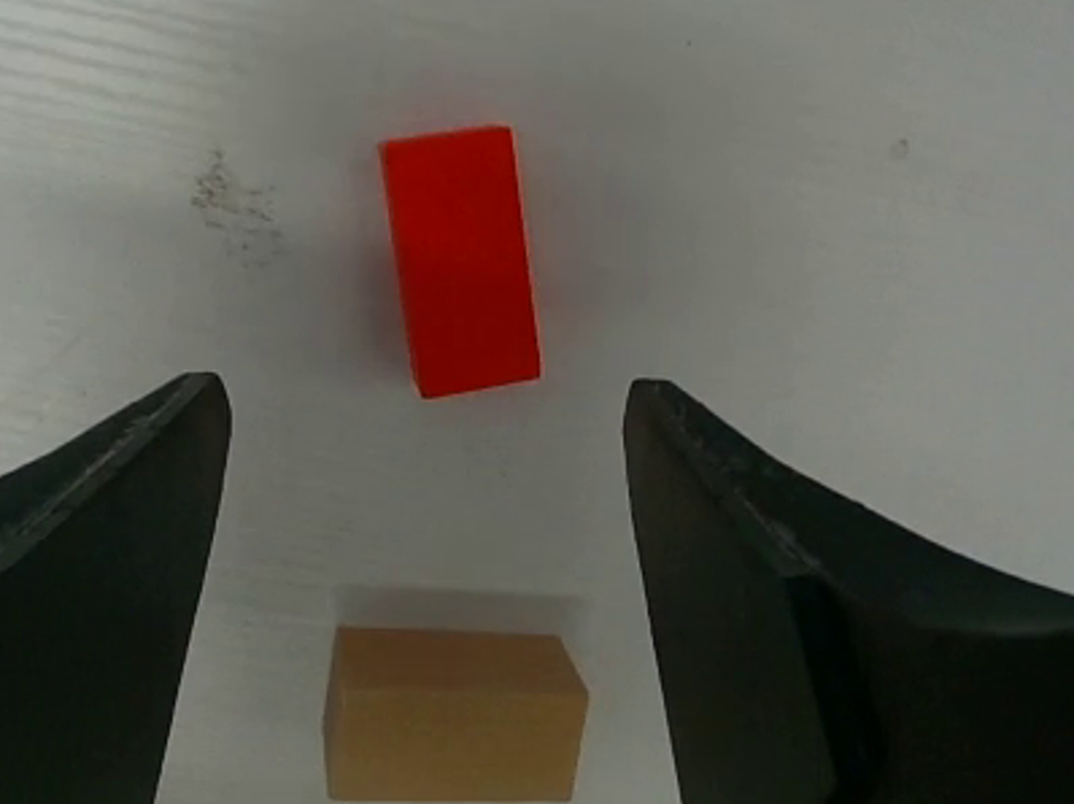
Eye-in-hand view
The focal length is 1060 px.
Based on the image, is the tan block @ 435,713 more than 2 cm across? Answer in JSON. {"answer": true}
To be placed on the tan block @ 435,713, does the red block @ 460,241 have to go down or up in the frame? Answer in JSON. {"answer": "down"}
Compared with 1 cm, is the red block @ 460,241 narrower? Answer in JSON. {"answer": false}
